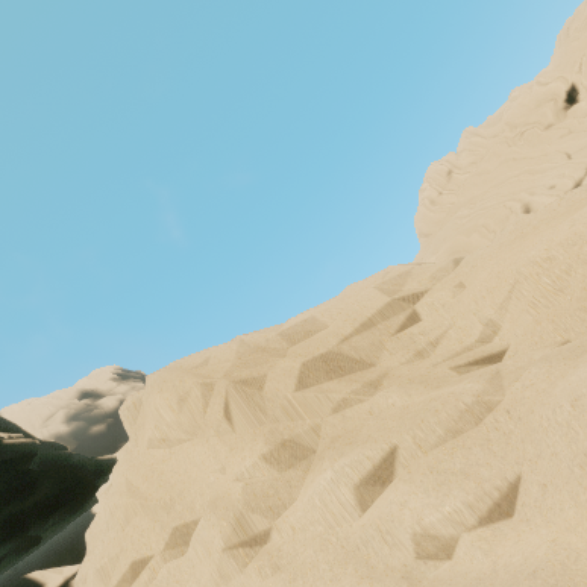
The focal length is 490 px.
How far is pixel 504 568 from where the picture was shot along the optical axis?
1592 millimetres

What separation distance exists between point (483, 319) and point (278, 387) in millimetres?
1438

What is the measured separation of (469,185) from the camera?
47306 millimetres

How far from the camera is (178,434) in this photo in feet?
12.7

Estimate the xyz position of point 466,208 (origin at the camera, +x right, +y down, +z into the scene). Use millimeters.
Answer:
(15015, -7126, 41188)

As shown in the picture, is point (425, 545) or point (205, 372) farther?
point (205, 372)

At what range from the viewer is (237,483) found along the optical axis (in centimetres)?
294

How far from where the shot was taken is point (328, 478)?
2409mm

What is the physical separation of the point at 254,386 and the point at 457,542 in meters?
1.87

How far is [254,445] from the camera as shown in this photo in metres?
3.13

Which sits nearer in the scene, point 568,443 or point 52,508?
point 568,443

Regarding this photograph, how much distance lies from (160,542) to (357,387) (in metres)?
1.76

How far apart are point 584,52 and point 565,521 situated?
176 ft

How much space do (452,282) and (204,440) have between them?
2163mm

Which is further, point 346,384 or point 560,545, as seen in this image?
point 346,384

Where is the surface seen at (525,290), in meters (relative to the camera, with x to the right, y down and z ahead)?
(1.37, -0.01, 2.73)

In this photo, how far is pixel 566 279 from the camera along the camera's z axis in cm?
255

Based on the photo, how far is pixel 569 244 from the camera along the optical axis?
2.59 metres

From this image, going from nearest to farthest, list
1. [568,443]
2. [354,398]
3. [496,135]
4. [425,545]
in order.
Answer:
[568,443], [425,545], [354,398], [496,135]

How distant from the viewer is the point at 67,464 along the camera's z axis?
1500 centimetres

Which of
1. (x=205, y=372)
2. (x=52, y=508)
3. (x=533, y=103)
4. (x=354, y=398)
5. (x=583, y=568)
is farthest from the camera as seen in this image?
(x=533, y=103)

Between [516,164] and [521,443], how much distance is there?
48119 mm

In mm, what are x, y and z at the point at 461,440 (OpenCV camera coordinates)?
(793, 695, 2143)
